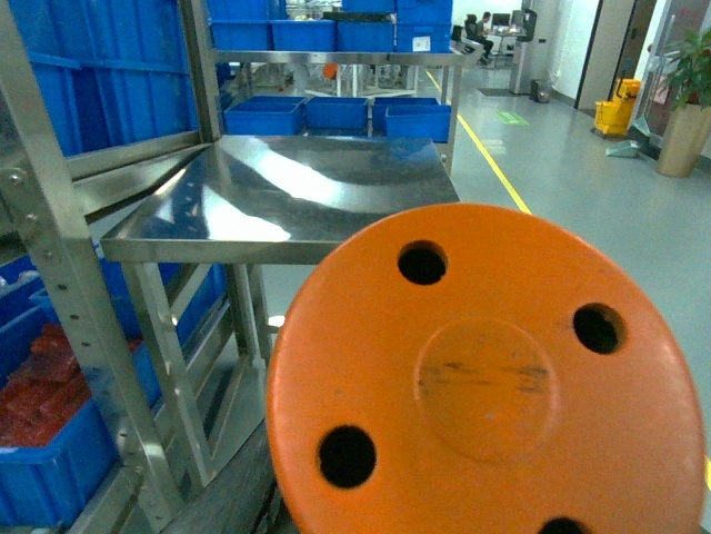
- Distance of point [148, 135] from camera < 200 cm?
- yes
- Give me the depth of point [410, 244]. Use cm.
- 8 cm
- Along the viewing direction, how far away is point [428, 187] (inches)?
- 33 in
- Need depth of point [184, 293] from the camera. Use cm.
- 79 cm
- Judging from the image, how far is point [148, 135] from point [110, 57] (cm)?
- 17 cm
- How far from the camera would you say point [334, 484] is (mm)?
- 69 mm
